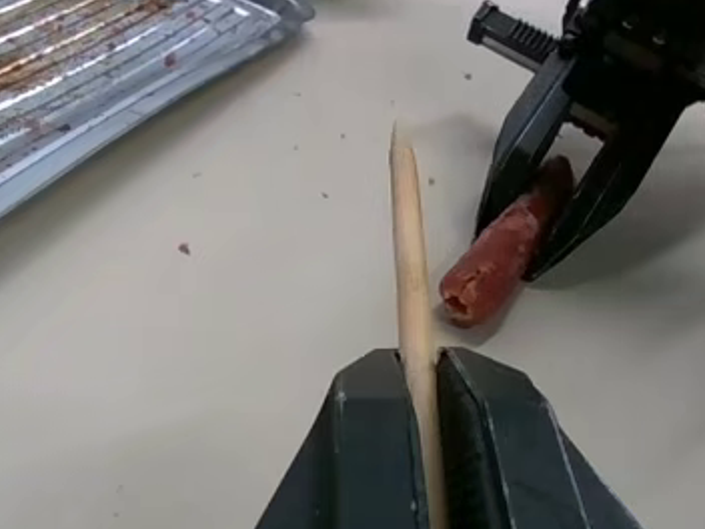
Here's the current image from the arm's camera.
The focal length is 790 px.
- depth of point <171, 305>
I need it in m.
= 0.182
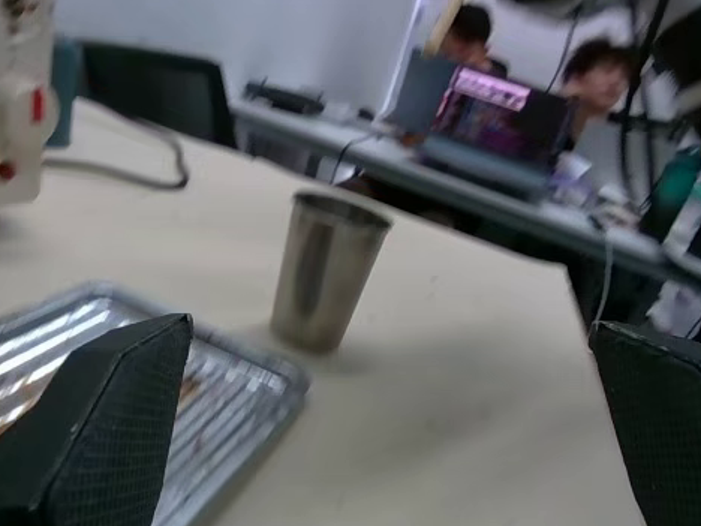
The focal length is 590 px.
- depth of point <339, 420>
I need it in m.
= 0.294
